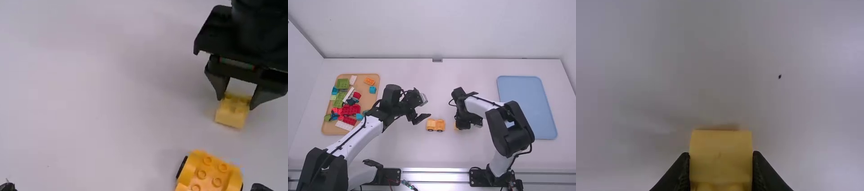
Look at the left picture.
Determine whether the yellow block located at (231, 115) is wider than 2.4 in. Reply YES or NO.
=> NO.
